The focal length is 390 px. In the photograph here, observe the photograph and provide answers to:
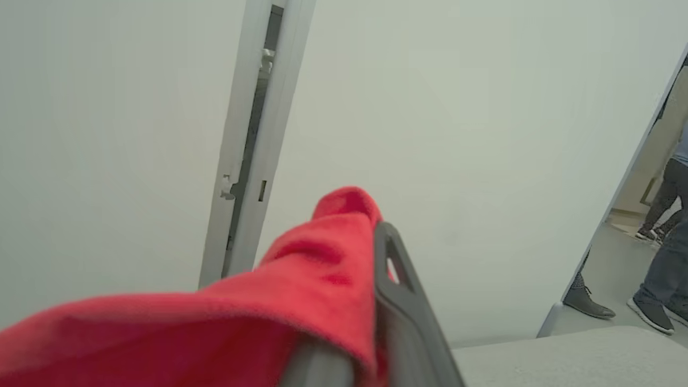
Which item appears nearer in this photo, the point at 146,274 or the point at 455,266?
the point at 146,274

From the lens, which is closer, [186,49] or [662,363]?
[186,49]

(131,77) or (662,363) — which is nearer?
(131,77)

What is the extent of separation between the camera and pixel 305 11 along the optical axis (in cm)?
53.8

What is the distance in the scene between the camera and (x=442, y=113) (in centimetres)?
69.6

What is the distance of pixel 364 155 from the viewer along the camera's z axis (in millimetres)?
662

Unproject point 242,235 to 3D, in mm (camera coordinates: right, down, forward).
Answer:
(-161, 68, 625)

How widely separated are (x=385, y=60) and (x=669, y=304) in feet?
6.366

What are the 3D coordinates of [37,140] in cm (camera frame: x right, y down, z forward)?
(-36.2, -6.2, 46.5)

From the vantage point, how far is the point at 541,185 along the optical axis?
35.04 inches

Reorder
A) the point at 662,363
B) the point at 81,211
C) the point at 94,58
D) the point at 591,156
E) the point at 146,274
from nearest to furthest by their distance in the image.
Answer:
the point at 94,58 < the point at 81,211 < the point at 146,274 < the point at 662,363 < the point at 591,156

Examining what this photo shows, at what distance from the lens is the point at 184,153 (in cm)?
54.4

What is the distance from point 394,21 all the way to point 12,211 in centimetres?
57.2

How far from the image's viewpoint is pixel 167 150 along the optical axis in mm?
533

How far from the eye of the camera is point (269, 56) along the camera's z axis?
0.545 meters

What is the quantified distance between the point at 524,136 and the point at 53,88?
79.5 centimetres

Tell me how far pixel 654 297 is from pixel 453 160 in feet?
5.375

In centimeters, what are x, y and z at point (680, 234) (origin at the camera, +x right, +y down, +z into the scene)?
(143.7, 17.7, 159.0)

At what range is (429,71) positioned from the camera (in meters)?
0.654

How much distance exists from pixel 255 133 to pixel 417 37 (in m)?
0.297

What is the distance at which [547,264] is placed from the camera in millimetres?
1028

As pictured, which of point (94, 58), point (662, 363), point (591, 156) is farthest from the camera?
point (591, 156)

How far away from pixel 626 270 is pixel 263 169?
2408 millimetres
